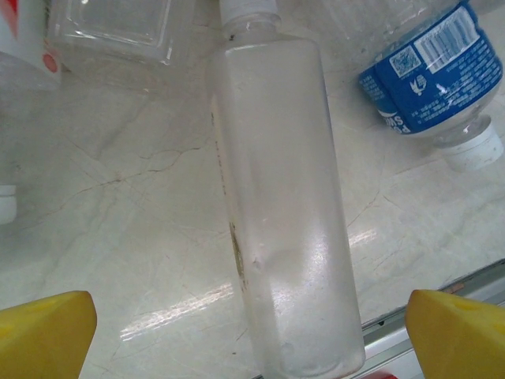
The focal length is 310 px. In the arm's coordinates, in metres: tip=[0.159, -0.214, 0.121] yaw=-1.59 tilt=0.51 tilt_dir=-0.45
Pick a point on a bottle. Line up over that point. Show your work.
Bottle: at (265, 82)
Where the gripper would land: (211, 247)
Error right in the picture ≈ 0.017 m
Error up in the picture ≈ 0.084 m
Picture right, in the arm's axes = (cos(yaw), sin(yaw)) = (cos(-1.59), sin(-1.59)) = (-0.019, -1.000)
Picture up, in the arm's axes = (-sin(yaw), cos(yaw)) = (1.000, -0.019)
Move = error right · picture right + error up · picture up = 0.017 · (-0.019, -1.000) + 0.084 · (1.000, -0.019) = (0.084, -0.019) m
Target = tip + move = (0.159, -0.214) + (0.084, -0.019) = (0.243, -0.233) m
Length of the move = √(0.084² + (-0.019)²) = 0.086 m
Lined up already (within 0.02 m)? 0.086 ≥ 0.02, so no
